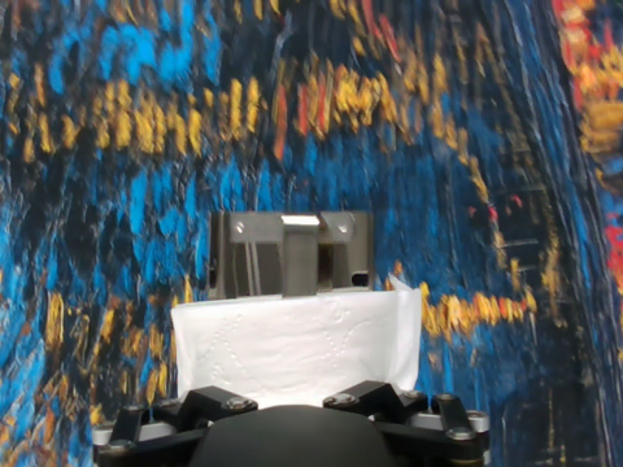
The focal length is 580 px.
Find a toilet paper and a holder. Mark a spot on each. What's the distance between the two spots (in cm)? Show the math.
Toilet paper: pixel (296, 341), depth ≈ 21.7 cm
Holder: pixel (292, 253), depth ≈ 30.0 cm
Offset in the image plane ≈ 3.1 cm
Depth offset = 30.0 − 21.7 = 8.3 cm
Distance = √(offset in the image plane² + depth offset²) = √(3.1² + 8.3²) = 8.9 cm
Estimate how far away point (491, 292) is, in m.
0.366
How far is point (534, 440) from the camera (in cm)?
35.8
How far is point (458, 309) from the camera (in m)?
0.366
